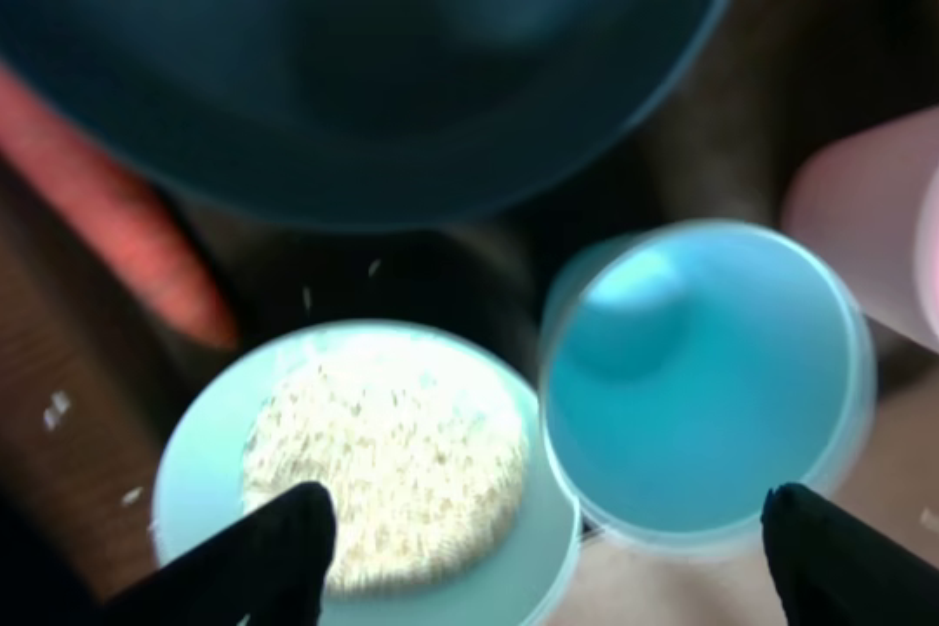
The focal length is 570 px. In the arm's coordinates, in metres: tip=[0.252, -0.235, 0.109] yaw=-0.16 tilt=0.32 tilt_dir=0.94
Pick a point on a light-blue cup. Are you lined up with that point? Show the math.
Light-blue cup: at (706, 392)
Where the gripper would land: (516, 391)
Gap right in the picture ≈ 0.062 m
Gap up in the picture ≈ -0.006 m
Picture right, in the arm's axes = (cos(yaw), sin(yaw)) = (cos(-0.16), sin(-0.16)) = (0.987, -0.159)
Picture up, in the arm's axes = (-sin(yaw), cos(yaw)) = (0.159, 0.987)
Move = gap right × picture right + gap up × picture up = 0.062 × (0.987, -0.159) + (-0.006) × (0.159, 0.987) = (0.060, -0.016) m
Goal = tip + move = (0.252, -0.235) + (0.060, -0.016) = (0.312, -0.251) m
Distance to move = √(0.060² + (-0.016)²) = 0.062 m
Lined up (within 0.02 m)? 0.062 ≥ 0.02, so no
